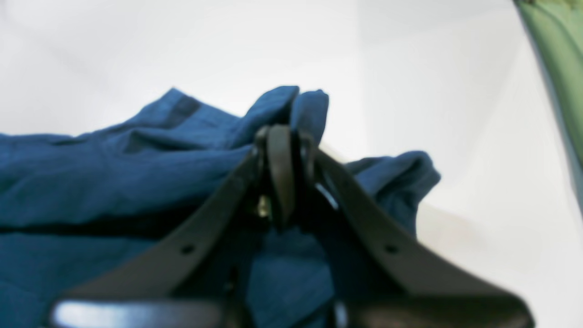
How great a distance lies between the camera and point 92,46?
10.91 inches

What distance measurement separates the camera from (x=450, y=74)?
0.734 feet

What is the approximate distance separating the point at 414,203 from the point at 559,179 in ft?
0.373

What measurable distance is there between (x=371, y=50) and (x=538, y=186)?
17.4 cm

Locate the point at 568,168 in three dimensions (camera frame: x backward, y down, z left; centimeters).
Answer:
(-17.6, 0.3, -19.9)

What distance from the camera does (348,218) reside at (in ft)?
0.220

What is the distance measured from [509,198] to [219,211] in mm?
197

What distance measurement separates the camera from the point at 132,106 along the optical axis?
23.1cm

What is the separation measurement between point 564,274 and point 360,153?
14.2 cm

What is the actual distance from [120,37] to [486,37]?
0.389 metres

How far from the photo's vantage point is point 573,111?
0.647ft

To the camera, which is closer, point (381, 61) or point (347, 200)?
point (347, 200)

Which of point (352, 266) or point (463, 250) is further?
point (463, 250)

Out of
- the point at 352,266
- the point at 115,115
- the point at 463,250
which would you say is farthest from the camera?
the point at 115,115

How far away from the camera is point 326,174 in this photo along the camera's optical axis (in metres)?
0.087

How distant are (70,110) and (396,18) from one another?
0.338 metres

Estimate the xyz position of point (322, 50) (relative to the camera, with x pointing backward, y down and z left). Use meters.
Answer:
(-0.248, -0.113, -0.030)

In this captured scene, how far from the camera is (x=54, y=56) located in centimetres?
27.3

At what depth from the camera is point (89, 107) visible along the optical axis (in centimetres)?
23.4

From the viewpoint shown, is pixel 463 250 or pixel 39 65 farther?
pixel 39 65

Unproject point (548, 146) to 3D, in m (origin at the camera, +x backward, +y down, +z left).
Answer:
(-0.186, -0.014, -0.194)

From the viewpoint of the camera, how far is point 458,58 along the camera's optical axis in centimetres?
23.2

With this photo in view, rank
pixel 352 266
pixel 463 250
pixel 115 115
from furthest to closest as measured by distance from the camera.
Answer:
pixel 115 115 > pixel 463 250 > pixel 352 266
